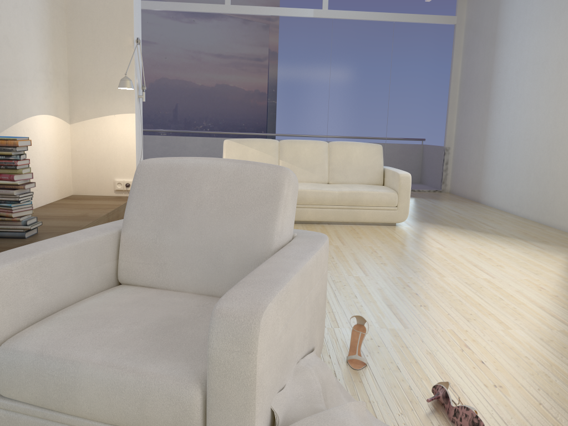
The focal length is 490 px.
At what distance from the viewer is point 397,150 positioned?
8278 millimetres

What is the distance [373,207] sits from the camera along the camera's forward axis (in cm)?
517

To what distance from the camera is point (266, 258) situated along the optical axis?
1.68 metres

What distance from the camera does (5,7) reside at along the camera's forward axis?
3.98m

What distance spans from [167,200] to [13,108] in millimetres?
3084

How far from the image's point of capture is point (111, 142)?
5.46 m

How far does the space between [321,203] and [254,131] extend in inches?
394

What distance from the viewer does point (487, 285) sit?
3.27m

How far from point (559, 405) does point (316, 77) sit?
684cm

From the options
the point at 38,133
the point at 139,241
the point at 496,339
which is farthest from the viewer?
the point at 38,133

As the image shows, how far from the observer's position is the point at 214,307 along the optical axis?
3.82 ft

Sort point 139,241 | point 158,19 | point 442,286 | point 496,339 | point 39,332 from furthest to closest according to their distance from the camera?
1. point 158,19
2. point 442,286
3. point 496,339
4. point 139,241
5. point 39,332

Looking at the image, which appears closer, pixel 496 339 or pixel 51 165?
pixel 496 339

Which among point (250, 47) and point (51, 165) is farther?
point (250, 47)

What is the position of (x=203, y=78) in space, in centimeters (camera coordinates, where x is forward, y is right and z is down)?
(1329, -218, -364)

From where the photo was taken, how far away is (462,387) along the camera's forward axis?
6.34ft

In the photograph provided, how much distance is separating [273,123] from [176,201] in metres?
6.45

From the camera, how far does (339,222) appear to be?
5.21 meters

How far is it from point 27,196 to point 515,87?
5.78 m

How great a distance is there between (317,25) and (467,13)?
241cm

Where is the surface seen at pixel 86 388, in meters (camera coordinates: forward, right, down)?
(1.25, -0.50, 0.44)

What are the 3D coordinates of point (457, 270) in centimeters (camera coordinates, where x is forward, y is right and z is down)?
(360, 127, 42)

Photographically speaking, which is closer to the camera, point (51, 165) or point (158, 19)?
point (51, 165)
